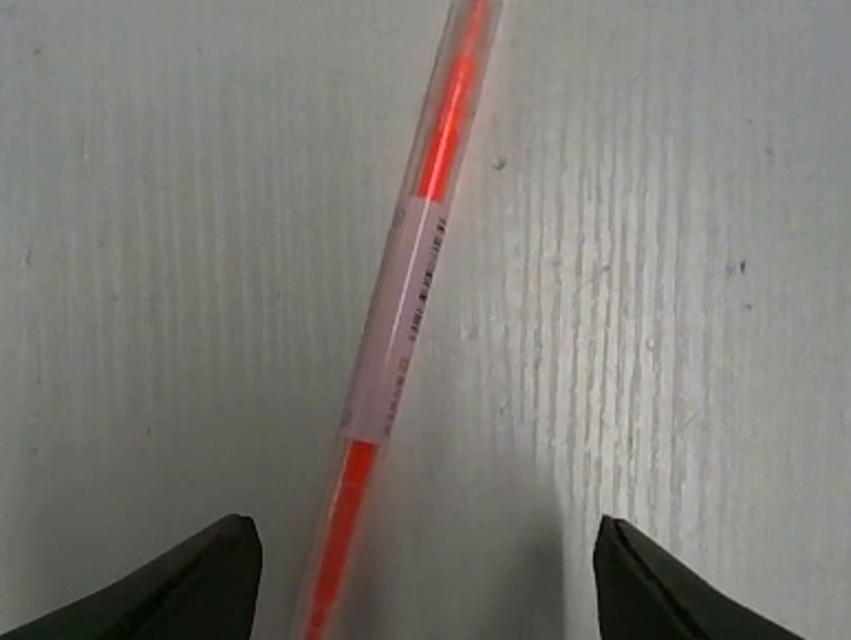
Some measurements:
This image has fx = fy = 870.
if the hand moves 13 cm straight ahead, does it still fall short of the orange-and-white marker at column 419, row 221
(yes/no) No
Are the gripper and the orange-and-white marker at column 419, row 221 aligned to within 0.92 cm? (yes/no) No
